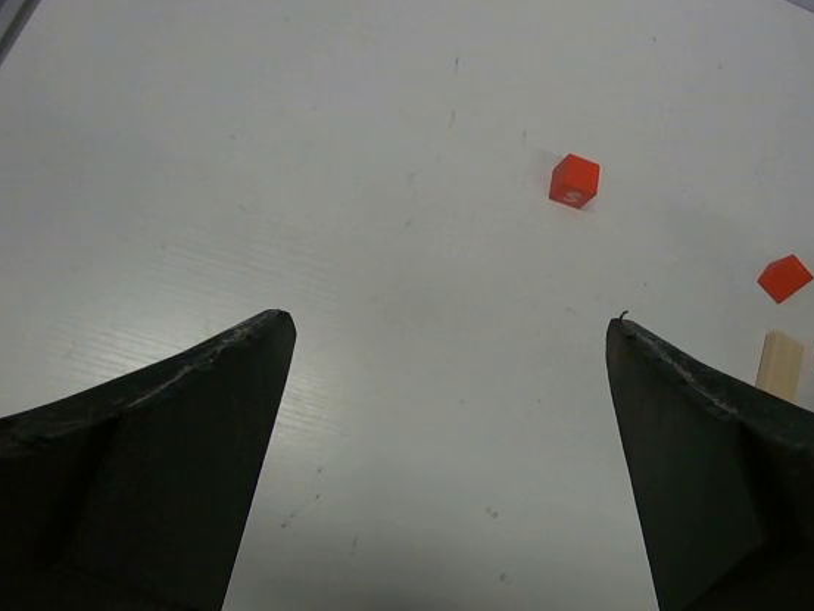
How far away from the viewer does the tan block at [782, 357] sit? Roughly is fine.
Its depth is about 49 cm.
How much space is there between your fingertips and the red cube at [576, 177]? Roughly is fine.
Around 33 cm, I'd say.
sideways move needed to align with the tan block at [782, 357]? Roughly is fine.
27 cm to the right, more or less.
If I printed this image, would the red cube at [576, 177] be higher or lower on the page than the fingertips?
In the image, the red cube at [576, 177] appears higher than the fingertips.
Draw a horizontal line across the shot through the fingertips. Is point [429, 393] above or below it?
Point [429, 393] appears below the fingertips in the shot.
